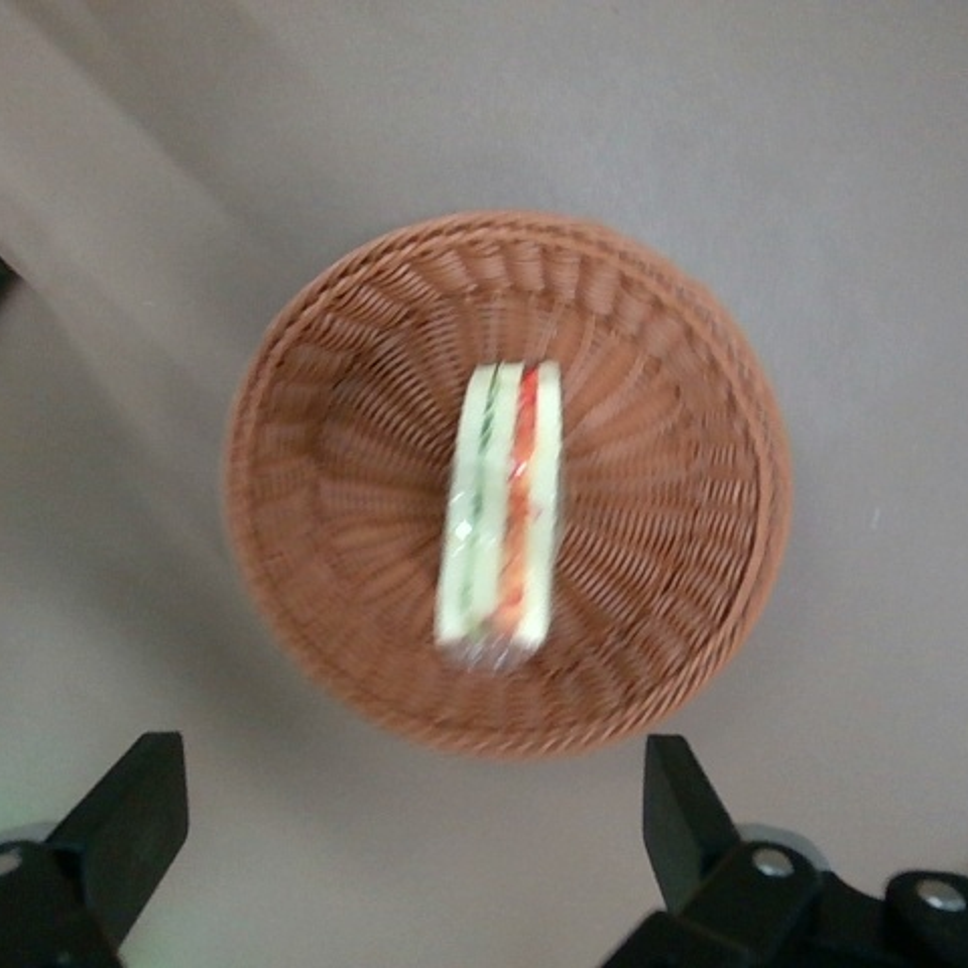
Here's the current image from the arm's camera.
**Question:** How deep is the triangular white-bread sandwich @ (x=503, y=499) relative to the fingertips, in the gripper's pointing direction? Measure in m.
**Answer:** About 0.206 metres along the axis.

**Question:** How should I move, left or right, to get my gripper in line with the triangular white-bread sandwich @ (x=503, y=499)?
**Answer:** Easy: right.

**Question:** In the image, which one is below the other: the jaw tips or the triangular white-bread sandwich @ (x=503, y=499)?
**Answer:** In the image, the jaw tips are below the triangular white-bread sandwich @ (x=503, y=499).

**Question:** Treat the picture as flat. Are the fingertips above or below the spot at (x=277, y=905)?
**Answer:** The fingertips appear above the spot at (x=277, y=905) in the picture.

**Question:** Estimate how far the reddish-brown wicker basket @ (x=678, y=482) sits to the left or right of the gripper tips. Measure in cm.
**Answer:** It comes to 12.4 centimetres right.

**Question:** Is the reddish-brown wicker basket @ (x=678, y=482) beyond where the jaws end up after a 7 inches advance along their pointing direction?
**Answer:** Yes

